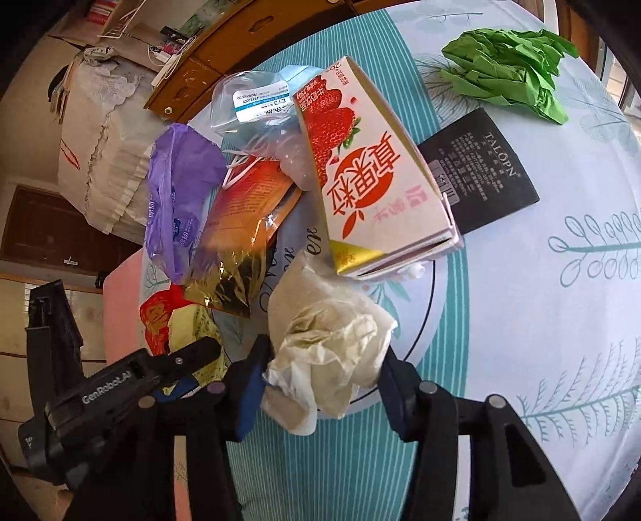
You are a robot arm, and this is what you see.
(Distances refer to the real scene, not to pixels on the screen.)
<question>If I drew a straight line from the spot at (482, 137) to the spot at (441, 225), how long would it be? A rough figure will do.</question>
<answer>Roughly 7 cm.</answer>
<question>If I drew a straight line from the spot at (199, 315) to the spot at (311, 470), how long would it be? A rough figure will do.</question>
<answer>Roughly 16 cm.</answer>
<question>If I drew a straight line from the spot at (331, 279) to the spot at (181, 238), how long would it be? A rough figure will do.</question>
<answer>Roughly 19 cm.</answer>
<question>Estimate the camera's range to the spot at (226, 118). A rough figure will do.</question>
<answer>Roughly 15 cm.</answer>
